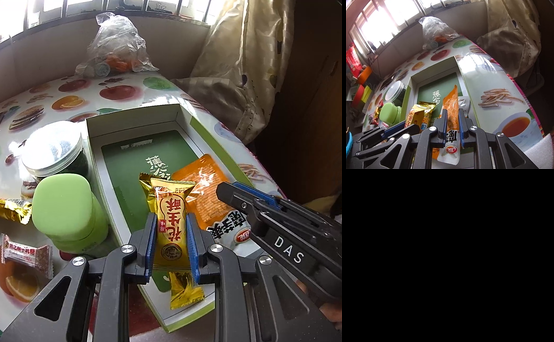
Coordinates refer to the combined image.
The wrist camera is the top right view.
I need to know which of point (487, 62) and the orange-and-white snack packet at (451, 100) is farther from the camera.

Point (487, 62)

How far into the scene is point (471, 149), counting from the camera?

9.8 centimetres

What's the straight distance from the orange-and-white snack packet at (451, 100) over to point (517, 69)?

43.7 centimetres

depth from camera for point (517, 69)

36.8 centimetres

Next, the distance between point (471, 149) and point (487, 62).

19.8 centimetres

